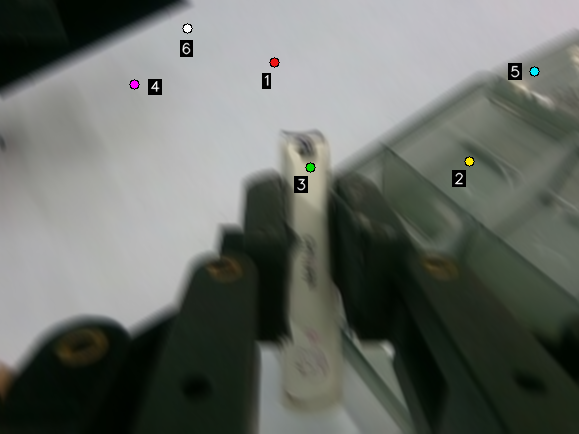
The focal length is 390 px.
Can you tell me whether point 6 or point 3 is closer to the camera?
point 3
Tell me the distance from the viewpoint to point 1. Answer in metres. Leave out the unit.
0.281
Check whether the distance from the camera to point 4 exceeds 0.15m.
yes
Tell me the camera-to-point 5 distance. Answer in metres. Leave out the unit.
0.226
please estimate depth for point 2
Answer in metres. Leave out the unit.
0.203
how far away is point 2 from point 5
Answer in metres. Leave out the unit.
0.076
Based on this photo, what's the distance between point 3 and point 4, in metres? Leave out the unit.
0.245
